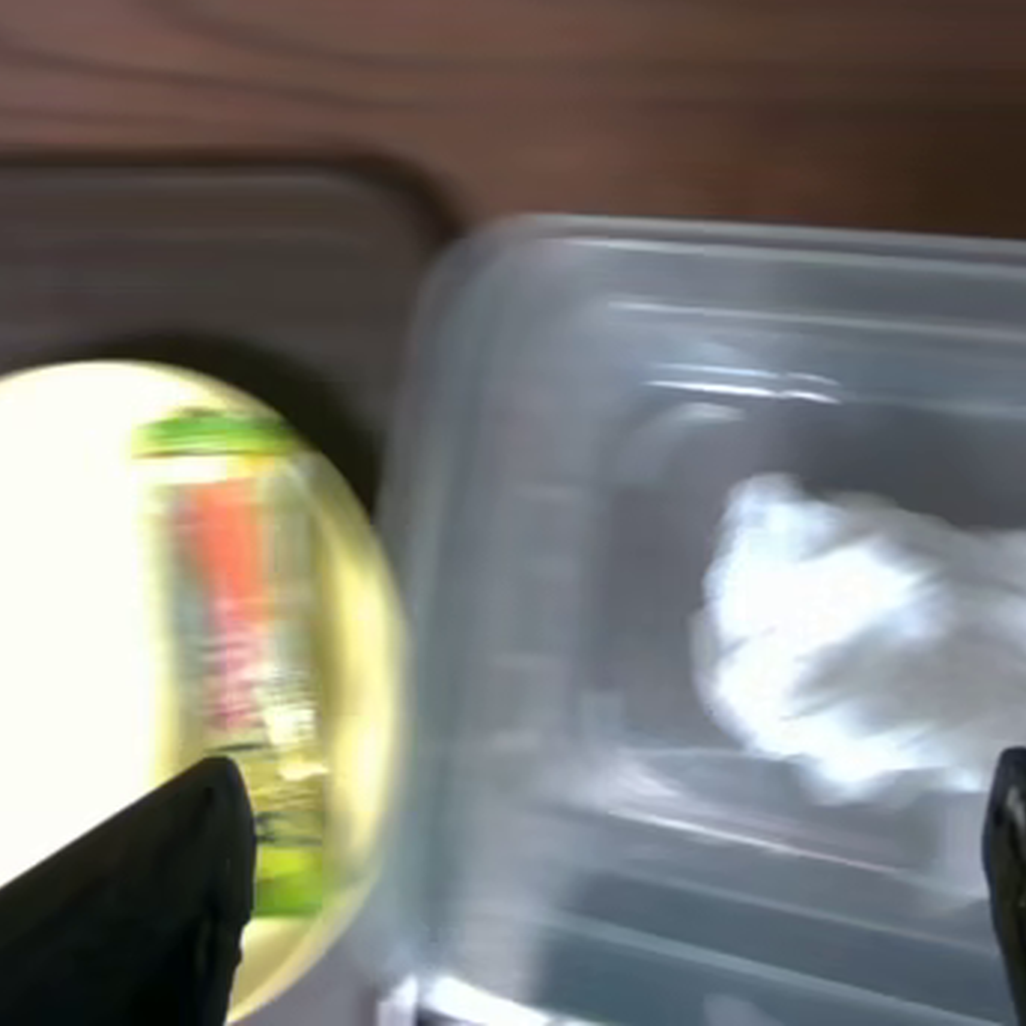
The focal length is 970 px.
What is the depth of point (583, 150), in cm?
26.6
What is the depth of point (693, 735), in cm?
24.2
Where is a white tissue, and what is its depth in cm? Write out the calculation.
Pixel: (917, 642)
Opposite edges: (911, 787), (961, 532)
Size in pixels = √((961 − 911)² + (787 − 532)²) = 260 px
True size ≈ 6.2 cm
Depth = focal length × true size ÷ size in pixels = 970 × 6.2 ÷ 260 = 23.1 cm
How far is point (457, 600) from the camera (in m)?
0.260
